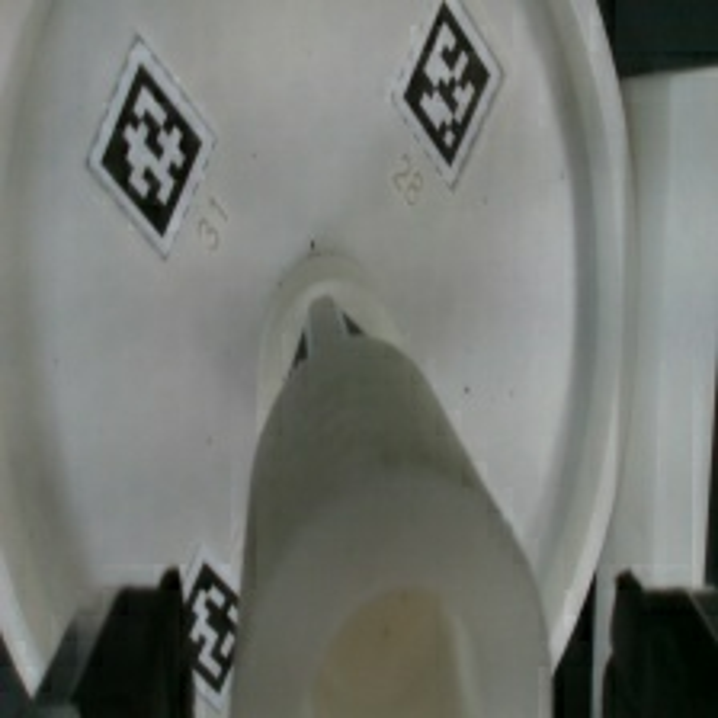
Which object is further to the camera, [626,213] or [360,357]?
[626,213]

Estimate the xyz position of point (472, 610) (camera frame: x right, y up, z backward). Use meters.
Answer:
(0.015, -0.020, -0.069)

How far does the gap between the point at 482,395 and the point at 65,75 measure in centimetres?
13.8

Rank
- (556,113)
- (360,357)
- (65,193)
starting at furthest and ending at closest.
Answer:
(556,113) > (65,193) > (360,357)

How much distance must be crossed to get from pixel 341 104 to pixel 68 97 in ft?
0.248

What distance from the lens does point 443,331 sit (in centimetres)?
16.9

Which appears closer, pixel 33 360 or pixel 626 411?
pixel 33 360

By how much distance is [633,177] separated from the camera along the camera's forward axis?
160 mm

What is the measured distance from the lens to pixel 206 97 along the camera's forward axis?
146mm

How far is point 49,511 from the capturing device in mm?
153

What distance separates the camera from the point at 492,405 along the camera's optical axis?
0.176 meters

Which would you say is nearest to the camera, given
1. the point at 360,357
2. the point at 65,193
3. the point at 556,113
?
the point at 360,357

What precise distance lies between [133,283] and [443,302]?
9.6cm

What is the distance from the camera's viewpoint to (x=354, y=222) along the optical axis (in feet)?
0.522

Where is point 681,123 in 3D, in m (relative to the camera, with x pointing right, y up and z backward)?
(0.092, 0.038, -0.147)

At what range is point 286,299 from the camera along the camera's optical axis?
0.157 metres

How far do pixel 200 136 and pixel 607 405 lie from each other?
14.0cm

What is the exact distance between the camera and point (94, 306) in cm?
14.9

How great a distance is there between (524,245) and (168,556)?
130 millimetres

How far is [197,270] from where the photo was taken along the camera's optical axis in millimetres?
153

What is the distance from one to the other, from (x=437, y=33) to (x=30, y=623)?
155mm

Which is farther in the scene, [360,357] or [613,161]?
[613,161]

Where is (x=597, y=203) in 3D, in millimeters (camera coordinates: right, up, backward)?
(76, 27, -165)
